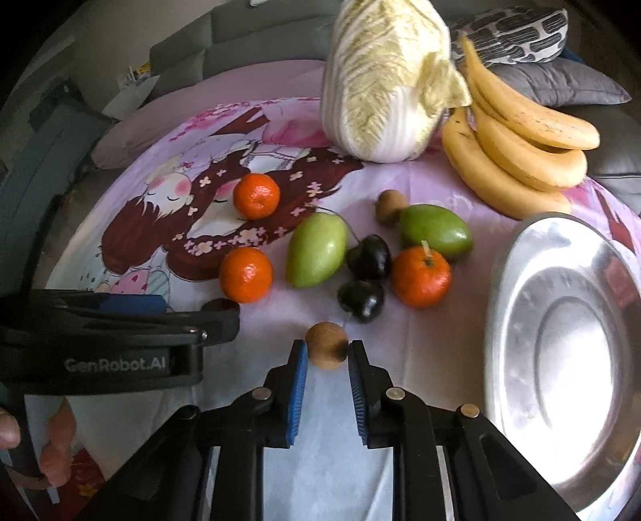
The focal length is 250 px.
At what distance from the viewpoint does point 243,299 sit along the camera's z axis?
0.154m

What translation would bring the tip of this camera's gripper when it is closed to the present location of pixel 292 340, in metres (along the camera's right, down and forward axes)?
(-0.021, 0.000, 0.019)

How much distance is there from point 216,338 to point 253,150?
0.752 feet

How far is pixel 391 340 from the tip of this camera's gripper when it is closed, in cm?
3.9

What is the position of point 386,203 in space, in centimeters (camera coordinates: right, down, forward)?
(4.5, -5.7, 17.0)

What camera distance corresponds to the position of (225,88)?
0.572 meters

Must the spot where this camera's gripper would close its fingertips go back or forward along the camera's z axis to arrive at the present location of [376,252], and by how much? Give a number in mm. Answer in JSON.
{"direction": "forward", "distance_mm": 22}

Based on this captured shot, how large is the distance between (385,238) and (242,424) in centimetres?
15.3

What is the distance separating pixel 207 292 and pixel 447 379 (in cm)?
17.7

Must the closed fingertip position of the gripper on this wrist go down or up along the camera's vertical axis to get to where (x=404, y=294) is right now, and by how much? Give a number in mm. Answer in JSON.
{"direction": "up", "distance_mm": 29}

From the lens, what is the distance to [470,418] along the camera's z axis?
0.198 feet

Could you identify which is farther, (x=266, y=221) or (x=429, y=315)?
(x=266, y=221)

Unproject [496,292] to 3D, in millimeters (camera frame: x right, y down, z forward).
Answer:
(92, 6, 110)

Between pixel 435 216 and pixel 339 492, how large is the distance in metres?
0.178

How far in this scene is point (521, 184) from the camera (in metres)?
0.155

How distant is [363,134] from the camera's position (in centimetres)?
18.5

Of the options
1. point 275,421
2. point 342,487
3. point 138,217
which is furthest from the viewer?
point 138,217

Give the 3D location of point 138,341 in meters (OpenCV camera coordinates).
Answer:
(-0.061, 0.020, 0.062)

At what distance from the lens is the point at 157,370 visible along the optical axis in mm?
66

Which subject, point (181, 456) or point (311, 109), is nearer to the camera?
point (181, 456)

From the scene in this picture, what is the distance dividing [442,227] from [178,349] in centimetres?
15.7

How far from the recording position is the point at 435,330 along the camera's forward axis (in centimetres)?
13.8

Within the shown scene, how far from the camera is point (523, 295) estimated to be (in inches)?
5.34

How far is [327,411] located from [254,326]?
0.072 m

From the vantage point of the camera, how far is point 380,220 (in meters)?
0.179

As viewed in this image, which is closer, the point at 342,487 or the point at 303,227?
the point at 342,487

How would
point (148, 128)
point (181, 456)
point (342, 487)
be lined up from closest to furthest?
1. point (181, 456)
2. point (342, 487)
3. point (148, 128)
